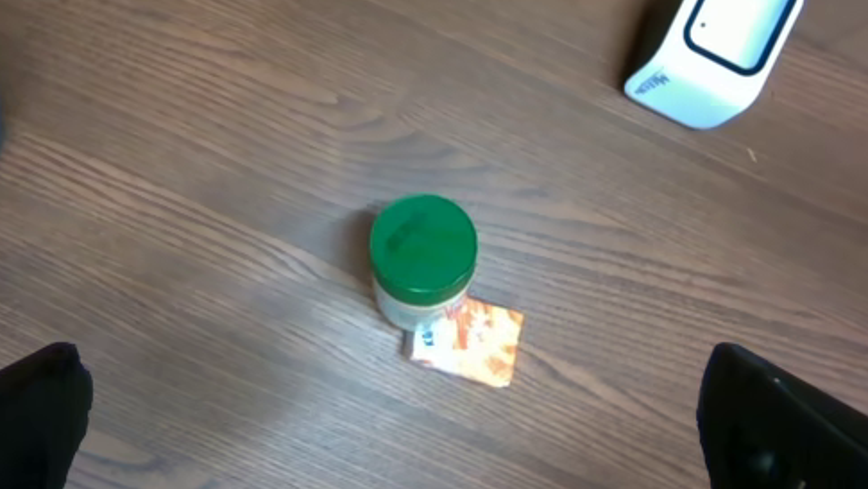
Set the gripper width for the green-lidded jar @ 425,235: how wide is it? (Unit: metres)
The green-lidded jar @ 425,235: about 0.061 metres.
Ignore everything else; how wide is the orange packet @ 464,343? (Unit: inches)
Best guess: 2.7 inches.
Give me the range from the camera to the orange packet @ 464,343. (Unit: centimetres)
40.5 centimetres.
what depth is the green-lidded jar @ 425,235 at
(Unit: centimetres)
Roughly 35.5 centimetres.
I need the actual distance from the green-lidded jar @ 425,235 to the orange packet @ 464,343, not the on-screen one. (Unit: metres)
0.100 metres or so.
